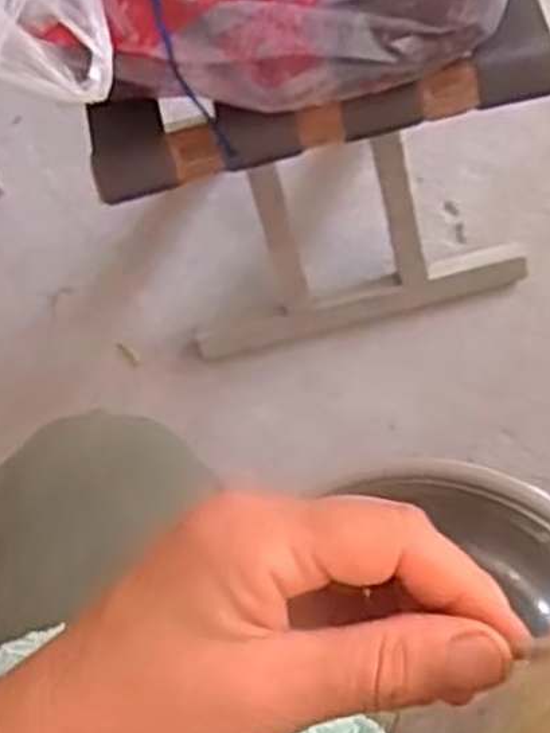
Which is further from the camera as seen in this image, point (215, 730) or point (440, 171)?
point (440, 171)

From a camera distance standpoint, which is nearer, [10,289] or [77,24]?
[77,24]

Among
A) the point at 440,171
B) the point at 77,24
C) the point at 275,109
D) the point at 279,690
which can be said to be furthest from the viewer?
the point at 440,171

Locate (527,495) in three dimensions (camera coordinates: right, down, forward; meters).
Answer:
(0.175, 0.090, 0.671)

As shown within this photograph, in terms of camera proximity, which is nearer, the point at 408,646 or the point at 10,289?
the point at 408,646

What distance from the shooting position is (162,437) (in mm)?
455

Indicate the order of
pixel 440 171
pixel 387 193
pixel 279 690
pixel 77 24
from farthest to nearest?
pixel 440 171, pixel 387 193, pixel 77 24, pixel 279 690

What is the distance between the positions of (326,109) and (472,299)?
1.067ft

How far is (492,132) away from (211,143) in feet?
1.35

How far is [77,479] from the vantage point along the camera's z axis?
0.43m

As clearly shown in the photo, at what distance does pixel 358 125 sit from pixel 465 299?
0.30m

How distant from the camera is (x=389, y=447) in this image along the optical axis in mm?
841

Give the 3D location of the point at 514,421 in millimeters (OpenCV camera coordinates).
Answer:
(204, 48, 830)

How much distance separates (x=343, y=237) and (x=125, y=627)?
73.8 cm

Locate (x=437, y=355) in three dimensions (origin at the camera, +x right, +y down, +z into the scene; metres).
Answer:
(0.143, -0.009, 0.860)

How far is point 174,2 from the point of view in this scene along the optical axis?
0.55m

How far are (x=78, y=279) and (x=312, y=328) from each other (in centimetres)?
23.8

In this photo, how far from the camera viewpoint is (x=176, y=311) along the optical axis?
0.91 meters

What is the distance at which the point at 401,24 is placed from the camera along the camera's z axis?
558mm

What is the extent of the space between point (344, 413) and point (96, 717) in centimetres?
63.1

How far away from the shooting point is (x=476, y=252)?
88.0 centimetres

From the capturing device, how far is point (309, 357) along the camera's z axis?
0.86m

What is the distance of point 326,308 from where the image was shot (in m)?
0.85
